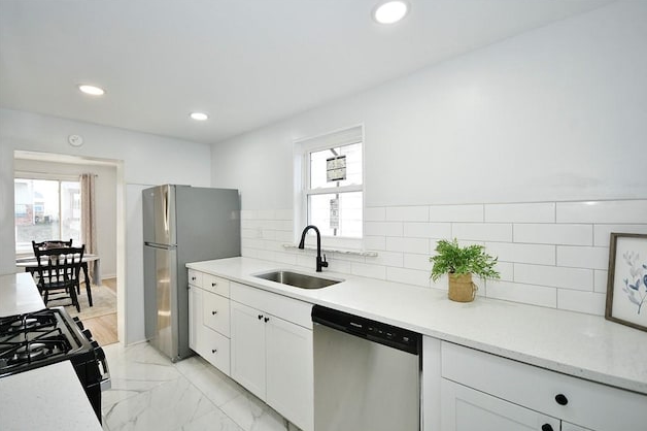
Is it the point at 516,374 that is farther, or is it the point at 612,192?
the point at 612,192

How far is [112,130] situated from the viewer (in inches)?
118

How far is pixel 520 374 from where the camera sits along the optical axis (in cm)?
101

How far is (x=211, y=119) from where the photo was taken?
2.79 meters

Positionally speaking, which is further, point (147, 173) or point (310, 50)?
point (147, 173)

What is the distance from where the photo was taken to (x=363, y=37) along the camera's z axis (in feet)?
5.03

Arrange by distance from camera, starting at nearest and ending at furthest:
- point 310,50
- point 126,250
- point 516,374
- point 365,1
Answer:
point 516,374 < point 365,1 < point 310,50 < point 126,250

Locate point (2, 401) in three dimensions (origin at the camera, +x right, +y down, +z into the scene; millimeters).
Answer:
(-784, 454, 741)

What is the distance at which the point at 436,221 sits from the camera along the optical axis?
180 centimetres

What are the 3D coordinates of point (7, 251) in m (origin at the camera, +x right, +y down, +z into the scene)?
(-2.57, 0.29, 2.46)

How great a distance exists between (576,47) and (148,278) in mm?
3729

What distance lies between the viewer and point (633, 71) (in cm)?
124

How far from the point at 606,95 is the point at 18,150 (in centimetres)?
399

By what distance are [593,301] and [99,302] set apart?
5904mm

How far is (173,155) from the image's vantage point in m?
3.43

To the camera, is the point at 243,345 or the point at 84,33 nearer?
the point at 84,33

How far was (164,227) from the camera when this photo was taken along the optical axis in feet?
9.23

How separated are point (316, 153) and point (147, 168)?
191 cm

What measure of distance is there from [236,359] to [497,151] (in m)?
2.23

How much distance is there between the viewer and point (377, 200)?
6.86ft

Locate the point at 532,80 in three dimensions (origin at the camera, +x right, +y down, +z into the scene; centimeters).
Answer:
(103, -66, 147)

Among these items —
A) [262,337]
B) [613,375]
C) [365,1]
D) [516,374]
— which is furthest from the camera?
[262,337]

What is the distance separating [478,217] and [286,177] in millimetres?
1686
